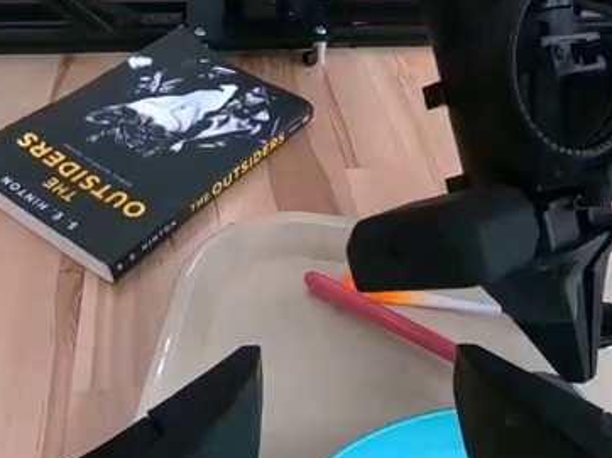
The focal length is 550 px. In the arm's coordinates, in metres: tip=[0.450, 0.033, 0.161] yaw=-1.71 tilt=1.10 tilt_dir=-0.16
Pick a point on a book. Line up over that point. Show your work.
Book: pixel (137, 146)
Where the gripper would land: below the image
Gap right in the image ≈ -0.127 m
Gap up in the image ≈ 0.257 m
Image right, in the arm's axes = (cos(yaw), sin(yaw)) = (cos(-1.71), sin(-1.71)) = (-0.139, -0.990)
Image up, in the arm's axes = (-sin(yaw), cos(yaw)) = (0.990, -0.139)
Move = gap right × image right + gap up × image up = -0.127 × (-0.139, -0.990) + 0.257 × (0.990, -0.139) = (0.272, 0.090) m
New position = tip + move = (0.450, 0.033) + (0.272, 0.090) = (0.722, 0.123) m
Length of the move = √(0.272² + 0.090²) = 0.287 m
Lined up to begin with (within 0.02 m)? 0.287 ≥ 0.02, so no
